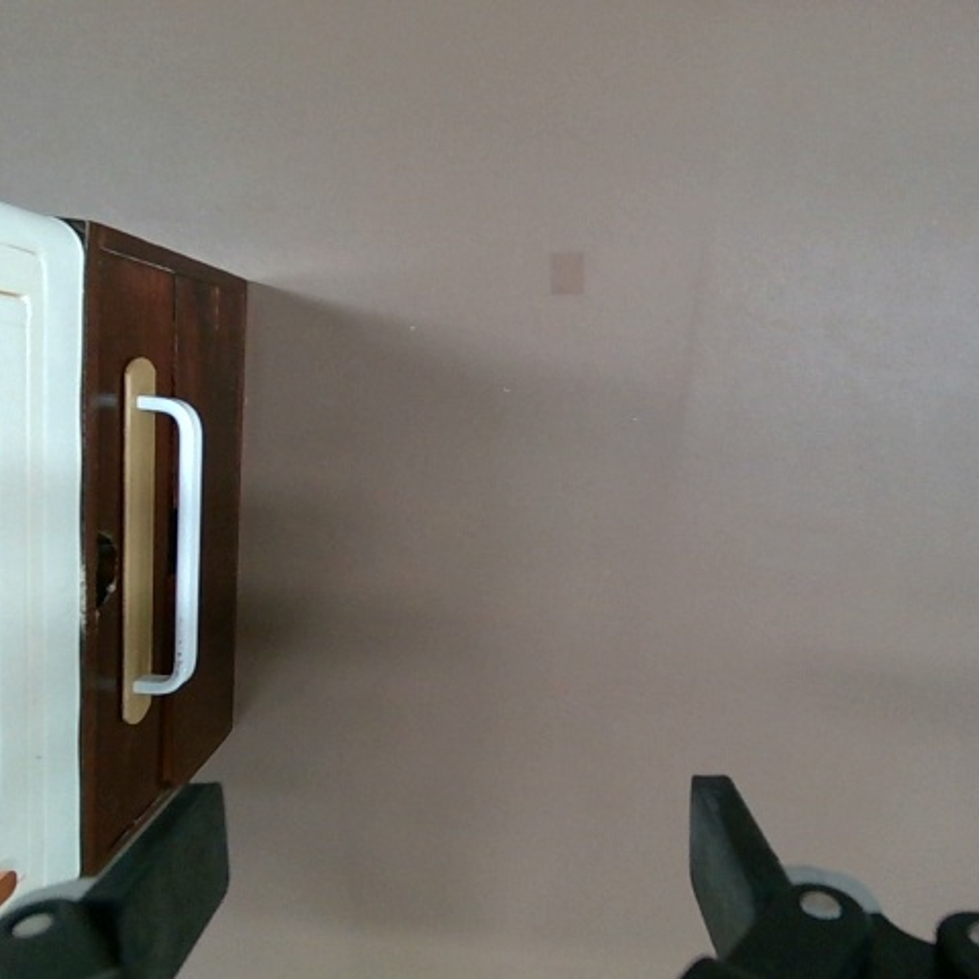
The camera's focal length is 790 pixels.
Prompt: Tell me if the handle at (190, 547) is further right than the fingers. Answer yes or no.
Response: No.

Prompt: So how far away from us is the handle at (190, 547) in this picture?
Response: About 0.446 metres from the camera.

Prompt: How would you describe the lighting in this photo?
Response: The lighting is dim and soft, with a broad shadow across the plain surface.

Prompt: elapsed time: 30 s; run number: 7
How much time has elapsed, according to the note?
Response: 30 seconds

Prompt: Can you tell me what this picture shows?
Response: A dark brown wooden piece with a white top and a white handle stands at the left against a plain greyish-beige surface, with two dark gripper fingers at the bottom.

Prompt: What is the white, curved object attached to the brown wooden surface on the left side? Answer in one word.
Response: Handle

